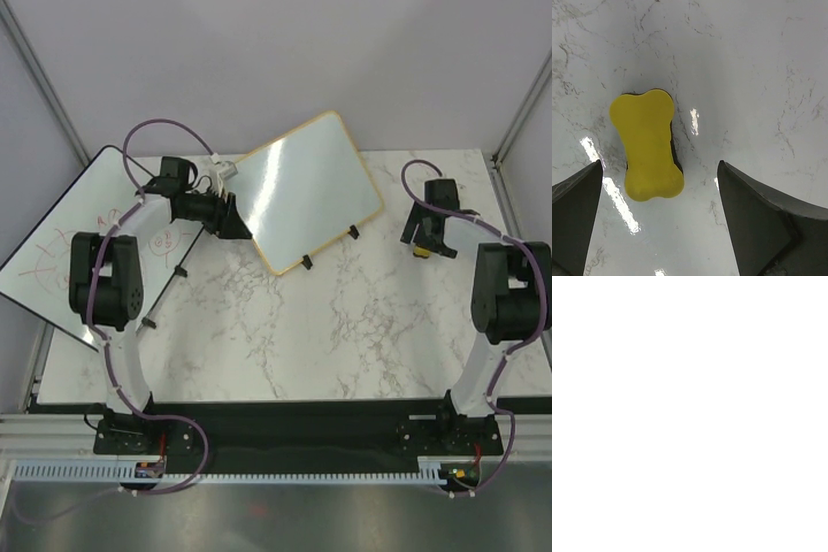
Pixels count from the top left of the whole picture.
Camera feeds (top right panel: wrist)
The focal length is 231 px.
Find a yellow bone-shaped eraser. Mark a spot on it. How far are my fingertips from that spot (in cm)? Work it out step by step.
Where the fingertips would meet: at (659, 167), depth ~ 14.9 cm
Yellow bone-shaped eraser: at (646, 143), depth ~ 14.5 cm
Ahead = object depth - fingertip depth = 14.5 - 14.9 = -0.4 cm
Right of the fingertips ~ -0.8 cm
Down from the fingertips ~ -1.5 cm
Total distance = sqrt(ahead**2 + right**2 + down**2) = sqrt((-0.4)**2 + (-0.8)**2 + (-1.5)**2) = 1.7 cm
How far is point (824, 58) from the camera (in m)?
0.149
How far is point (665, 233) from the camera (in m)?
0.182
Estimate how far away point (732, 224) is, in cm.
11.8
